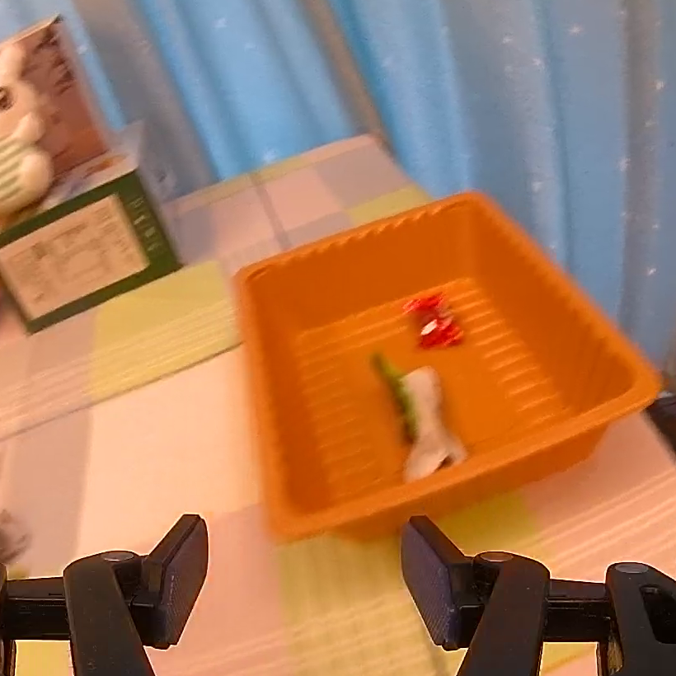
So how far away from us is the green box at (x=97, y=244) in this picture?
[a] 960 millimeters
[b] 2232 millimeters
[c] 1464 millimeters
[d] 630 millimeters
[d]

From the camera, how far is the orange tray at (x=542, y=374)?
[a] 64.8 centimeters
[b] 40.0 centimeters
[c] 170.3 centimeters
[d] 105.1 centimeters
[b]

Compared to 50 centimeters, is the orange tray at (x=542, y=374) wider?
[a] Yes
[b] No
[b]

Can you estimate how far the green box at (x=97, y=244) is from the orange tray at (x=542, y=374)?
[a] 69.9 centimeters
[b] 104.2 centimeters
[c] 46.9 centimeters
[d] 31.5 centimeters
[c]

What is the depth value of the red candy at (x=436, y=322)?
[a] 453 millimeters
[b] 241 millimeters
[a]

